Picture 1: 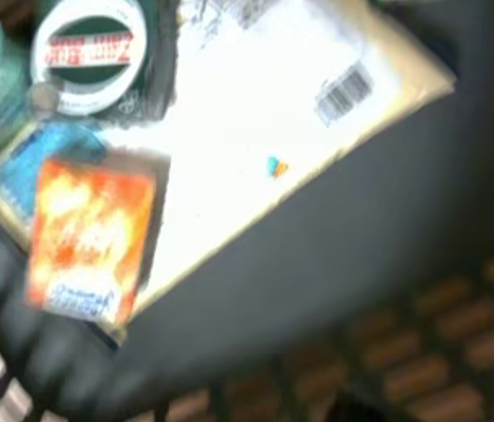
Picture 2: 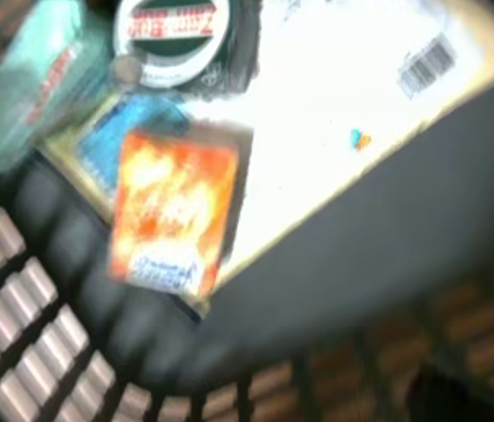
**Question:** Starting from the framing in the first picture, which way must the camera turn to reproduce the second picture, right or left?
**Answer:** left

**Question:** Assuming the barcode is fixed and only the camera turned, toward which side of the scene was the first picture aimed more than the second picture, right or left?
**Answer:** right

